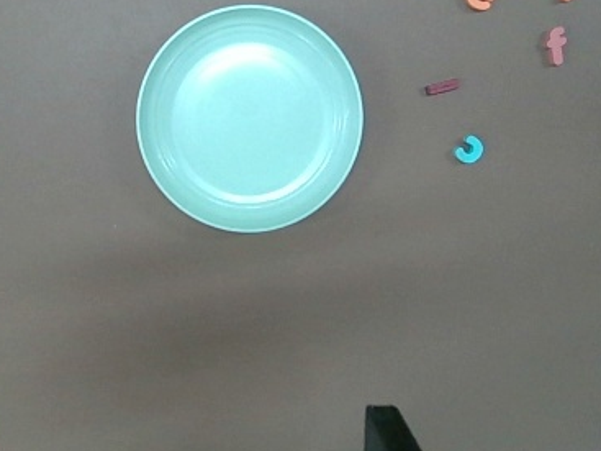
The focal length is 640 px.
1. Is the blue plate located at [249, 99] less than 20 cm from where the fingers end? Yes or no?
no
